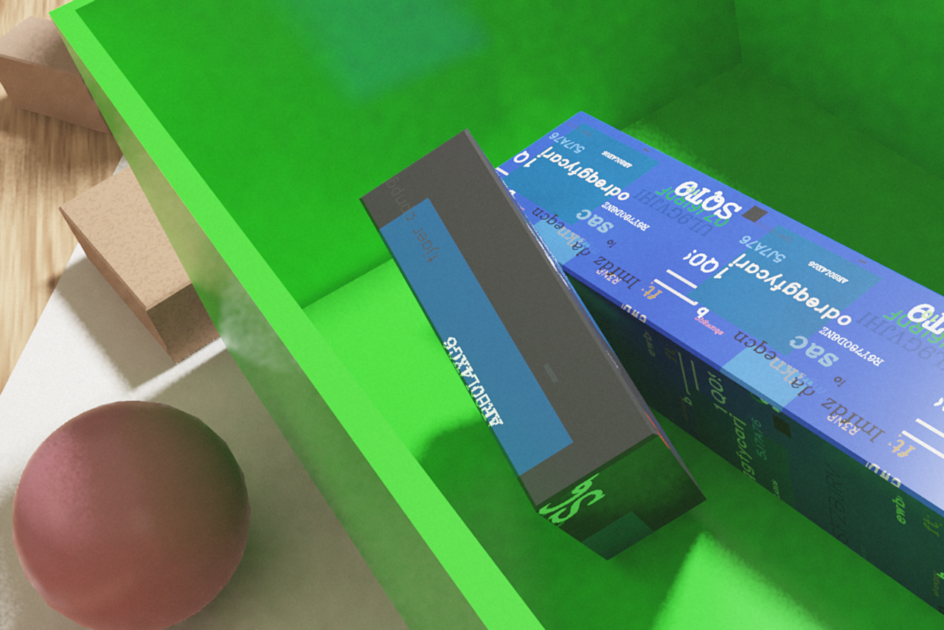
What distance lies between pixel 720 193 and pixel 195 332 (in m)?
0.167

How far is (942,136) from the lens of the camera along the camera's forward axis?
1.213ft

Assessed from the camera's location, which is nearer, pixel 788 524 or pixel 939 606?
pixel 939 606

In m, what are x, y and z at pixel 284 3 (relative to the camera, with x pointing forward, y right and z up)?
(0.356, -0.050, 0.083)

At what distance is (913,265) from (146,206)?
239mm

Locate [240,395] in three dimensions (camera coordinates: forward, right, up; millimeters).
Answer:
(394, -68, -24)

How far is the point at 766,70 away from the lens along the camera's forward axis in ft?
1.429

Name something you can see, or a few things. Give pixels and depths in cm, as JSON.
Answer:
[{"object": "ball", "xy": [130, 516], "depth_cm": 30.1}]

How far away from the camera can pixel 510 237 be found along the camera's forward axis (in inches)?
10.65

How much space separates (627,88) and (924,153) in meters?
0.096

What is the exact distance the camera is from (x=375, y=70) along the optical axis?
14.96 inches

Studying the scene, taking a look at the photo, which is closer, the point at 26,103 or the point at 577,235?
the point at 577,235

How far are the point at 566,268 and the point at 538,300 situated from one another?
75mm

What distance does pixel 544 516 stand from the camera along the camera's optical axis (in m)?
0.258

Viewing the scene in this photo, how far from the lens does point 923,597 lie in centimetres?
28.4

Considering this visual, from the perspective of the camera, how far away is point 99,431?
1.021 feet

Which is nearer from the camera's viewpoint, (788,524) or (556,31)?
(788,524)

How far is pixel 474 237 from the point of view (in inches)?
10.74
